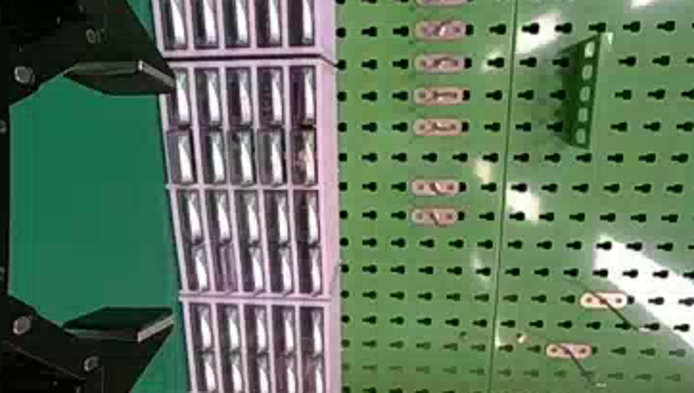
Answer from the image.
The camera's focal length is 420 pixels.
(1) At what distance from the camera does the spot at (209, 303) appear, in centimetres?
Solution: 60.8 centimetres
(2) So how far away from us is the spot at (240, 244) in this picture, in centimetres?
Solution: 58.4 centimetres
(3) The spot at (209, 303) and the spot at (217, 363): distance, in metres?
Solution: 0.094 metres
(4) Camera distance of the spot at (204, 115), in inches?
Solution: 21.9 inches
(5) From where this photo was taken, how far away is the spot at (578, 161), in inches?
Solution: 26.1 inches
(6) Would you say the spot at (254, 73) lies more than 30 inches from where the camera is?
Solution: no
